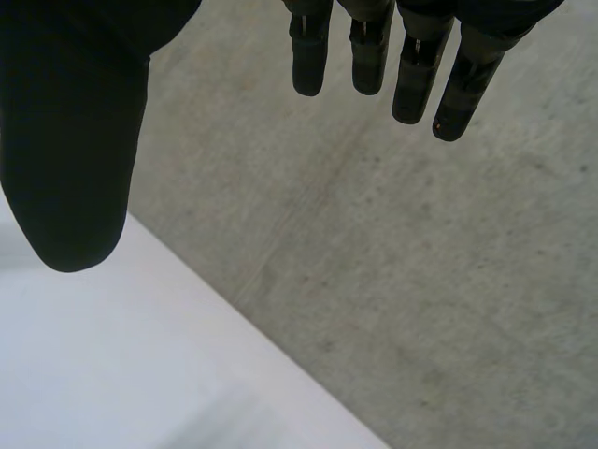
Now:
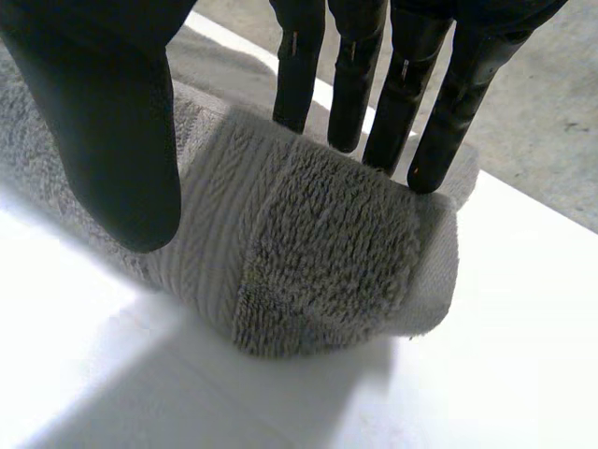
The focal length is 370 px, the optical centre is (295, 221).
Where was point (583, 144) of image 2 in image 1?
[432, 420]
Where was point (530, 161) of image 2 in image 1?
[397, 424]
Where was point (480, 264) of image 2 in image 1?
out of view
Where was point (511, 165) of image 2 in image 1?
[384, 424]
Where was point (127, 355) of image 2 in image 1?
out of view
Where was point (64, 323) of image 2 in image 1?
out of view
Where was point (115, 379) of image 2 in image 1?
out of view
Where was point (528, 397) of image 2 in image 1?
out of view
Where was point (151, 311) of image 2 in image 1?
out of view
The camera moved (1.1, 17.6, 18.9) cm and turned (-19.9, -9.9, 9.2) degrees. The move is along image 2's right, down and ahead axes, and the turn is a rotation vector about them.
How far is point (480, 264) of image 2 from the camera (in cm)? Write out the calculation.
In image 1: out of view, so can't triangulate
Depth by eye ≈ 29.6 cm
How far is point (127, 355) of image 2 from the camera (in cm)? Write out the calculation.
In image 1: out of view, so can't triangulate
Depth by eye ≈ 12.3 cm
